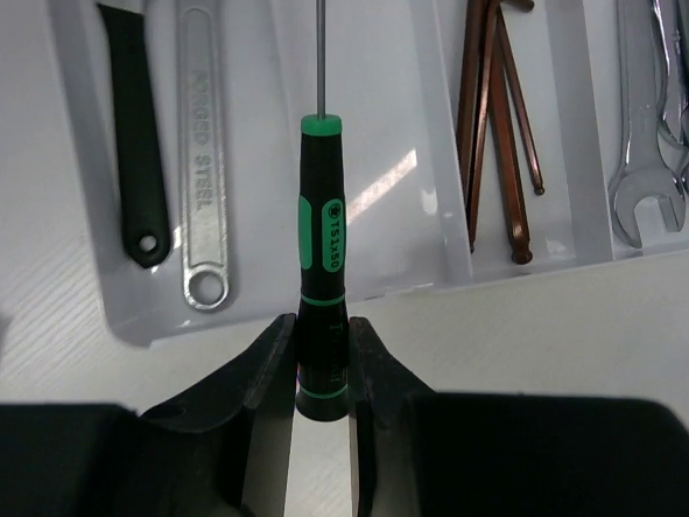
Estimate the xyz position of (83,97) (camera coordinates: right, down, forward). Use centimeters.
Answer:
(-12.9, -8.0, 22.4)

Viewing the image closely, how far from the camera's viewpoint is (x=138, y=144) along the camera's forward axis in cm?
23.2

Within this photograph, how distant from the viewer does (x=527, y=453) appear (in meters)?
0.031

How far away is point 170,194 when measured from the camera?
0.239m

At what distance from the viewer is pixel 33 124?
233mm

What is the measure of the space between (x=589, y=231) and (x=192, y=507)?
0.897 feet

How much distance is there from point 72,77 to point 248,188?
99mm

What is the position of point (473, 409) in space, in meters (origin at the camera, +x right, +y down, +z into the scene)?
(0.010, 0.011, 0.034)

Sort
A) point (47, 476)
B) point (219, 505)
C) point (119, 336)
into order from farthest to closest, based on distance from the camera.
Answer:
point (119, 336) → point (219, 505) → point (47, 476)

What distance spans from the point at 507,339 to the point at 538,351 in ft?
0.069

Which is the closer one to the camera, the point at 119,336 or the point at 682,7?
the point at 119,336

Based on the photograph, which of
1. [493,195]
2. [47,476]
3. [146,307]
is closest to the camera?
[47,476]

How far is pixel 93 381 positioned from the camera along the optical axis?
0.783 ft

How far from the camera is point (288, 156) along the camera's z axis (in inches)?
9.70

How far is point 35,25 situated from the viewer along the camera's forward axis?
23.3 cm

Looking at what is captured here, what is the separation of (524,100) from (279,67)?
0.139 metres

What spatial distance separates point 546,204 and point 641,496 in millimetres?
260

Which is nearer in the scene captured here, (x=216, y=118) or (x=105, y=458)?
(x=105, y=458)

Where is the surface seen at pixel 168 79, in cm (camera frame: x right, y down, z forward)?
(-9.2, -9.3, 23.8)

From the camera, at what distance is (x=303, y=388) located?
0.143m

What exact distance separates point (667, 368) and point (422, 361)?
15.8cm

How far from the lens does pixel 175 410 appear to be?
0.071 meters
